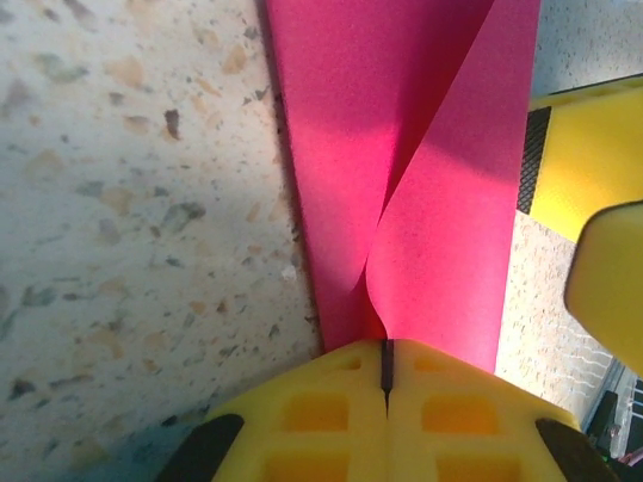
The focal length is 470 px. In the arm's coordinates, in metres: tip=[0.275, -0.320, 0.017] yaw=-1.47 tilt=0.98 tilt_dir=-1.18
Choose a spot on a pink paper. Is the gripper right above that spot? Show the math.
Pink paper: at (407, 69)
Spot straight below the gripper: (359, 353)
Offset right in the image ≈ 0.008 m
Offset up in the image ≈ 0.058 m
Image right, in the arm's axes = (cos(yaw), sin(yaw)) = (cos(-1.47), sin(-1.47)) = (0.101, -0.995)
Image up, in the arm's axes = (-sin(yaw), cos(yaw)) = (0.995, 0.101)
Move = offset right × image right + offset up × image up = 0.008 × (0.101, -0.995) + 0.058 × (0.995, 0.101) = (0.059, -0.002) m
Goal = tip + move = (0.275, -0.320) + (0.059, -0.002) = (0.334, -0.322) m
Length of the move = √(0.059² + (-0.002)²) = 0.059 m
Lined up (within 0.02 m)? 0.059 ≥ 0.02, so no
